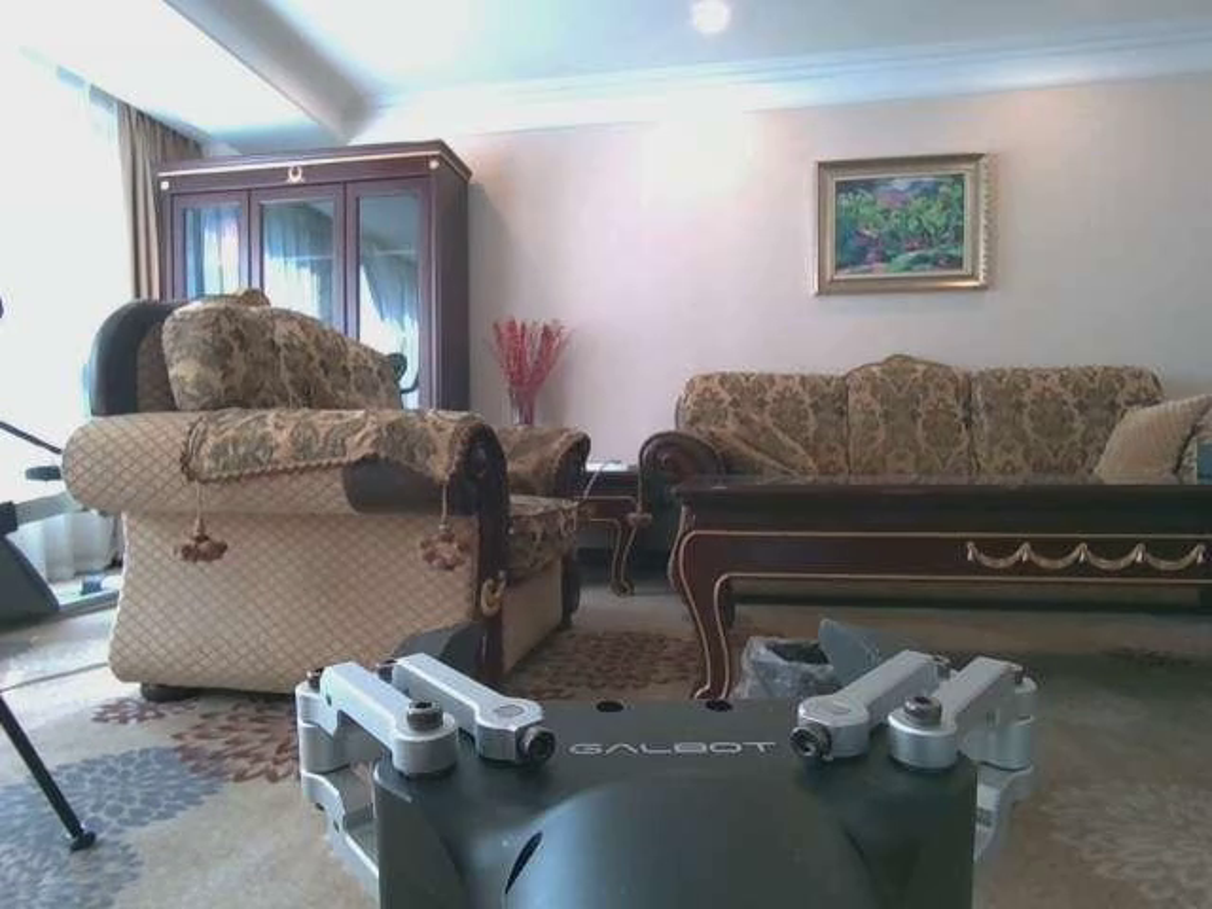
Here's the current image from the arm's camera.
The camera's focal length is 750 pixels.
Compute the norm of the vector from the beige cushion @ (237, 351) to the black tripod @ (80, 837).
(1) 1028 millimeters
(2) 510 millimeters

(1) 1028 millimeters

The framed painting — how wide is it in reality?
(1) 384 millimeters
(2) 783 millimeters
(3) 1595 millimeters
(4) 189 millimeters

(2) 783 millimeters

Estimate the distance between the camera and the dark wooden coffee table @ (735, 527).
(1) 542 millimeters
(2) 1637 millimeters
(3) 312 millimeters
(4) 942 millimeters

(2) 1637 millimeters

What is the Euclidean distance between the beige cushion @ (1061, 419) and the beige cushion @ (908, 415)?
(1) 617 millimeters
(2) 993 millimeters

(1) 617 millimeters

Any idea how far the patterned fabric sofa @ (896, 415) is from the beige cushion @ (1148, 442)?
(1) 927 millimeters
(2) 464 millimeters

(1) 927 millimeters

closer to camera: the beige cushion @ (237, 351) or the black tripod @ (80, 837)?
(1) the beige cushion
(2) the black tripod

(2) the black tripod

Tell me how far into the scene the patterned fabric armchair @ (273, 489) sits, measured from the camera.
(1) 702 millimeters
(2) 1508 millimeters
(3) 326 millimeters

(2) 1508 millimeters

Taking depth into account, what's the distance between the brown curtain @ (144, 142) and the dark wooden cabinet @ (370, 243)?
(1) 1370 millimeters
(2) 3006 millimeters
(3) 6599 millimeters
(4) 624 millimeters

(1) 1370 millimeters

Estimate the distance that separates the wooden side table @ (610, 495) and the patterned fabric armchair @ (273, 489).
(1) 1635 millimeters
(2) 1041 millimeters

(1) 1635 millimeters

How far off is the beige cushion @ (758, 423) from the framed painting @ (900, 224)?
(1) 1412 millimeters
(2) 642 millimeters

(1) 1412 millimeters

